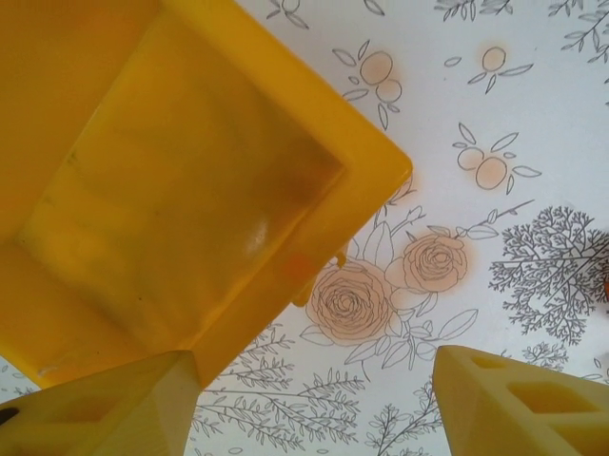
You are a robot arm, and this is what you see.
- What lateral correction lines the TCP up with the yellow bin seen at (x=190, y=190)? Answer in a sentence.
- My estimate is 5cm left.
